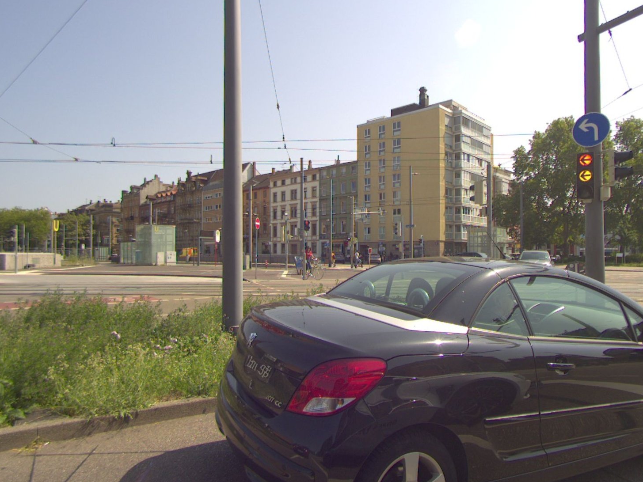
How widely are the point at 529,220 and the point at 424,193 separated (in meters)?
15.0

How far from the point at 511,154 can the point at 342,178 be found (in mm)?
27664

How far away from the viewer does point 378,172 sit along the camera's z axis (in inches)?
2859

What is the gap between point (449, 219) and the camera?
67.8m

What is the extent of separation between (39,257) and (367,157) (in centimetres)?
5005

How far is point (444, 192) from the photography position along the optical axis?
220 feet

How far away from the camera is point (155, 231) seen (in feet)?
153

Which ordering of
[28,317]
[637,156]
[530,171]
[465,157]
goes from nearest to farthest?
[28,317] → [637,156] → [530,171] → [465,157]

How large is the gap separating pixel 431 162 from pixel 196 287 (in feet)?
180

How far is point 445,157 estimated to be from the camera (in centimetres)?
6751

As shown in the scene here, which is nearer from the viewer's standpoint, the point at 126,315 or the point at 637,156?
the point at 126,315

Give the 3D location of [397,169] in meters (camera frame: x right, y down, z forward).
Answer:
(12.22, -11.05, 69.95)

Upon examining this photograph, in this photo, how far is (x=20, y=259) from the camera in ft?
123

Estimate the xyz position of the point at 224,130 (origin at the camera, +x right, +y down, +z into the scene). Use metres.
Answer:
(-1.34, -1.47, 6.01)

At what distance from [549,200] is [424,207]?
2107cm

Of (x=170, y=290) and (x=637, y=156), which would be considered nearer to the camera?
(x=170, y=290)

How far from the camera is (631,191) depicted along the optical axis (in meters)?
66.9

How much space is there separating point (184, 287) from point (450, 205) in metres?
57.8

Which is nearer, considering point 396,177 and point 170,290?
point 170,290

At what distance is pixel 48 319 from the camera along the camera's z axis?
19.1 ft

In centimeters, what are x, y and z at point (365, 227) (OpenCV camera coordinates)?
(748, -223, 7415)

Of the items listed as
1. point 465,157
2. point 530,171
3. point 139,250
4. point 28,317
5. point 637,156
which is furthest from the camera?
point 465,157

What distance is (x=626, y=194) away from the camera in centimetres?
5932
